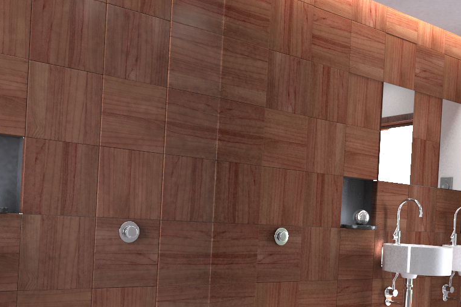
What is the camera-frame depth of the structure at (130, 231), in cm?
244.8
